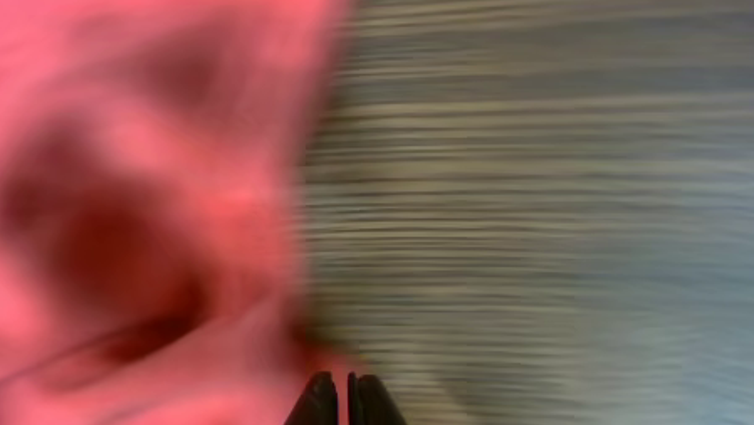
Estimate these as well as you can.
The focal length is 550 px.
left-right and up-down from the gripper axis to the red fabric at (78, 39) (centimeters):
6.3 to the left and 5.3 up
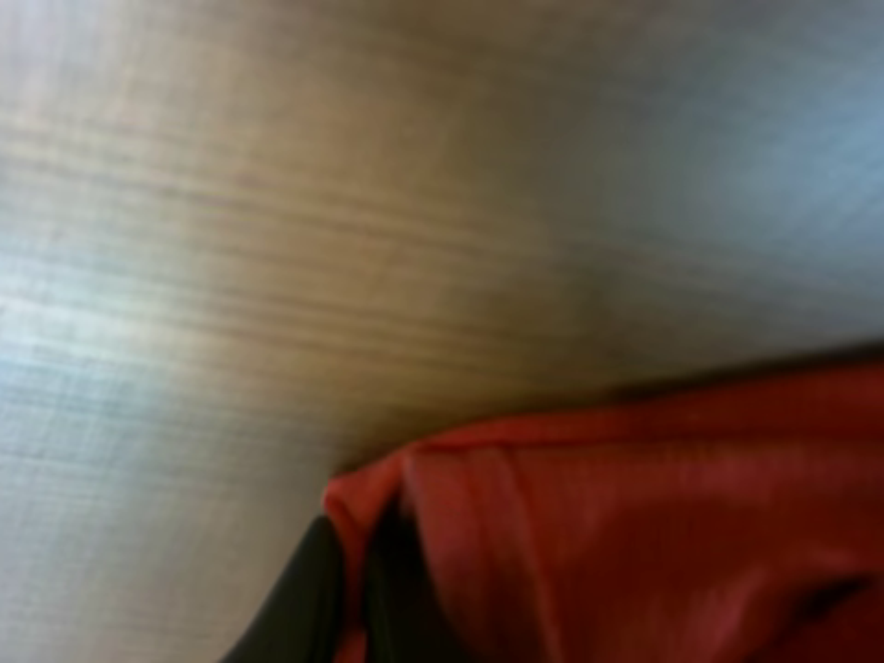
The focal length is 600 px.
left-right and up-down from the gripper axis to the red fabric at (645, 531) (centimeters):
4.6 to the right and 0.4 up
